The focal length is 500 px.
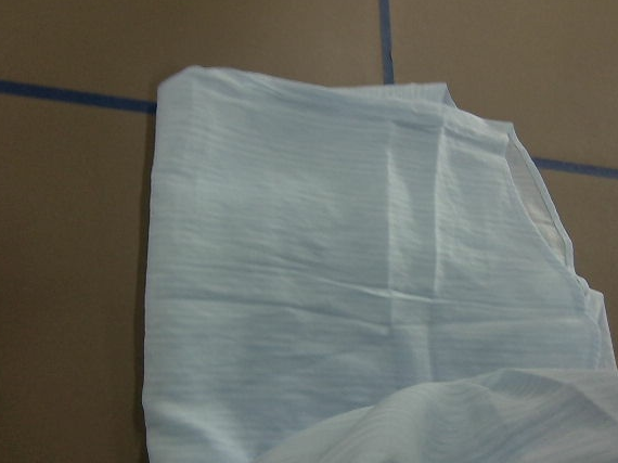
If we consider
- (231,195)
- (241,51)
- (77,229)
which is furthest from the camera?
(241,51)

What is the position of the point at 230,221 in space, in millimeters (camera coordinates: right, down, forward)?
(-57, -7, 365)

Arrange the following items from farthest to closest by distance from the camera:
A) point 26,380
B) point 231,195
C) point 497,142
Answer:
point 497,142, point 231,195, point 26,380

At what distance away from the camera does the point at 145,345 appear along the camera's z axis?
0.33 meters

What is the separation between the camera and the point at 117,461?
30.8 centimetres

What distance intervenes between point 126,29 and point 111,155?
4.17 inches

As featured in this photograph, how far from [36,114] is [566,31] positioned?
0.50m

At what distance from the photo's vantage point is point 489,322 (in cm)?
39.4

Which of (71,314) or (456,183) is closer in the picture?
(71,314)

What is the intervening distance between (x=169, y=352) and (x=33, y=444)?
9.3cm

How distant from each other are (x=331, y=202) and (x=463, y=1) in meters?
0.26

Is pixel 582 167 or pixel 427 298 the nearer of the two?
pixel 427 298

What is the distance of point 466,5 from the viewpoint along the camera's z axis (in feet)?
1.60

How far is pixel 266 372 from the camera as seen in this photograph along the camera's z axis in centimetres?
34.1

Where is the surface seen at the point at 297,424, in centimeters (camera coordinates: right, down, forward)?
(-0.8, 13.0, 33.8)

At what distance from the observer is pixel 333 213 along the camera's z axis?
0.39 meters

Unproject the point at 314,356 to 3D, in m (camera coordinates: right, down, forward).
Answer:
(0.004, 0.087, 0.352)

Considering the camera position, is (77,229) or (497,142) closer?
(77,229)

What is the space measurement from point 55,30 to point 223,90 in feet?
0.42

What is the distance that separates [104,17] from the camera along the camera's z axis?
0.39 metres

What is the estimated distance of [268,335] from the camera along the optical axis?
1.142 feet

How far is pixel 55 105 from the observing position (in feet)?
1.18

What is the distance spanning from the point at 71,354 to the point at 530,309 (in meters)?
0.34
